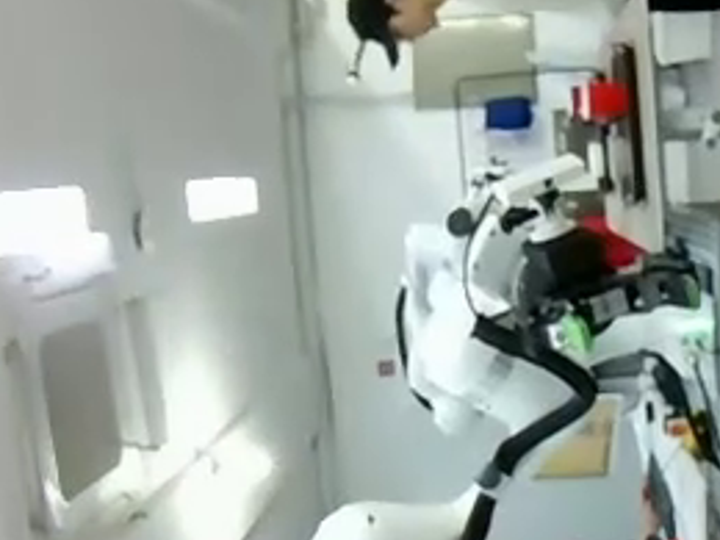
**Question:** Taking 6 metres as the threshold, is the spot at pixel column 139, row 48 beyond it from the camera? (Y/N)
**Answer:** N.

